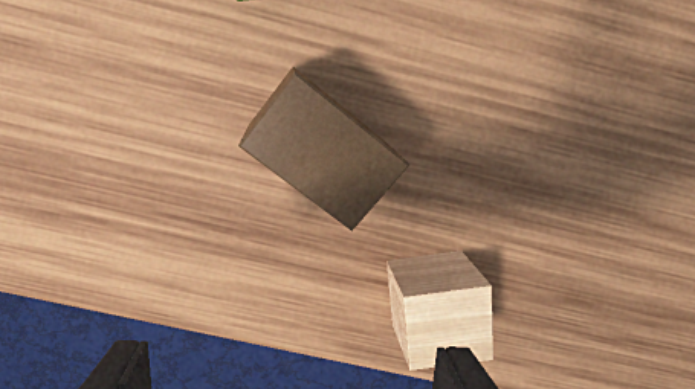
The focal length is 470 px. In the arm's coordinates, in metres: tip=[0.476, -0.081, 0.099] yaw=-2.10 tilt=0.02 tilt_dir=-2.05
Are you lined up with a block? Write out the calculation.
Block: at (323, 150)
Where the gripper would land: (289, 218)
Gap right in the image: about 0.015 m
Gap up in the image: about 0.057 m
Image right, in the arm's axes = (cos(yaw), sin(yaw)) = (cos(-2.10), sin(-2.10)) = (-0.505, -0.863)
Image up, in the arm's axes = (-sin(yaw), cos(yaw)) = (0.863, -0.505)
Move = gap right * image right + gap up * image up = 0.015 * (-0.505, -0.863) + 0.057 * (0.863, -0.505) = (0.042, -0.042) m
Goal = tip + move = (0.476, -0.081) + (0.042, -0.042) = (0.518, -0.123) m
Length of the move = sqrt(0.042^2 + (-0.042)^2) = 0.059 m
Lined up (within 0.02 m)? 0.059 >= 0.02, so no
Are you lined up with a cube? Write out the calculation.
Cube: at (440, 307)
Where the gripper would land: (289, 218)
Gap right in the image: about 0.084 m
Gap up in the image: about -0.034 m
Image right, in the arm's axes = (cos(yaw), sin(yaw)) = (cos(-2.10), sin(-2.10)) = (-0.505, -0.863)
Image up, in the arm's axes = (-sin(yaw), cos(yaw)) = (0.863, -0.505)
Move = gap right * image right + gap up * image up = 0.084 * (-0.505, -0.863) + (-0.034) * (0.863, -0.505) = (-0.072, -0.055) m
Goal = tip + move = (0.476, -0.081) + (-0.072, -0.055) = (0.404, -0.136) m
Length of the move = sqrt((-0.072)^2 + (-0.055)^2) = 0.091 m
Lined up (within 0.02 m)? 0.091 >= 0.02, so no
